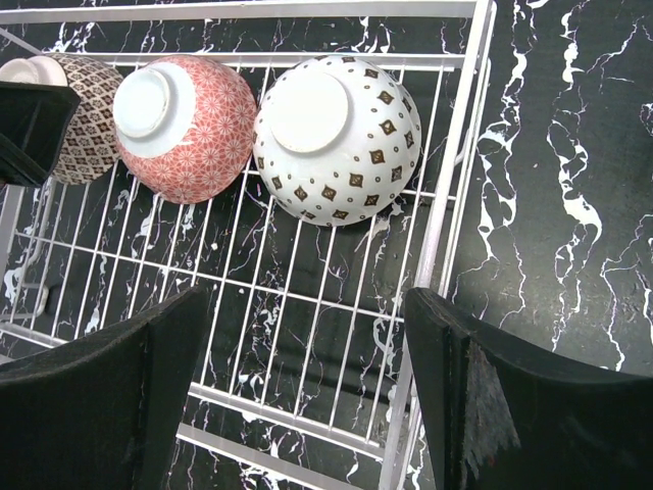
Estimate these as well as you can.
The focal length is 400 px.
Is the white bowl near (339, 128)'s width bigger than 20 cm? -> no
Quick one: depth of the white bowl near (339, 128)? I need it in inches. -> 8.7 in
